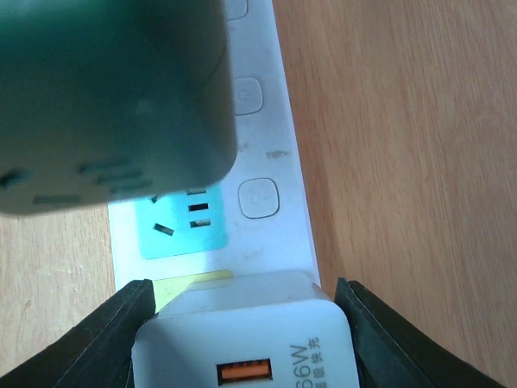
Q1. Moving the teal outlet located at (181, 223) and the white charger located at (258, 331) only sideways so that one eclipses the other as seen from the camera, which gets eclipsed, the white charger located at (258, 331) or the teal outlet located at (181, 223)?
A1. The teal outlet

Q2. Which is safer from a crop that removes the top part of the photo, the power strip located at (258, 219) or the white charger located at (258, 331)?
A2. The white charger

